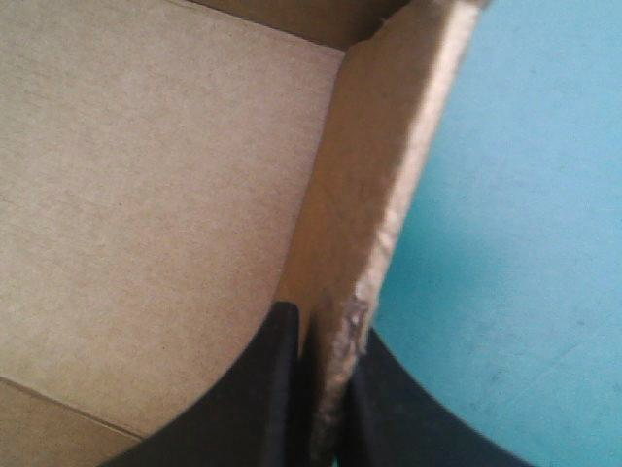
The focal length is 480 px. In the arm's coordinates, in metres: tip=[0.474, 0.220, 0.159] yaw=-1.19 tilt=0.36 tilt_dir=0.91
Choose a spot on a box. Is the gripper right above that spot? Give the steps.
Box: pixel (208, 164)
Where the gripper would land: (315, 337)
Offset right in the image ≈ -0.055 m
Offset up in the image ≈ 0.046 m
Image right, in the arm's axes = (cos(yaw), sin(yaw)) = (cos(-1.19), sin(-1.19)) = (0.372, -0.928)
Image up, in the arm's axes = (-sin(yaw), cos(yaw)) = (0.928, 0.372)
Move = offset right × image right + offset up × image up = -0.055 × (0.372, -0.928) + 0.046 × (0.928, 0.372) = (0.022, 0.068) m
Goal = tip + move = (0.474, 0.220) + (0.022, 0.068) = (0.496, 0.288) m
Length of the move = √(0.022² + 0.068²) = 0.071 m
Lined up (within 0.02 m)? 0.071 ≥ 0.02, so no
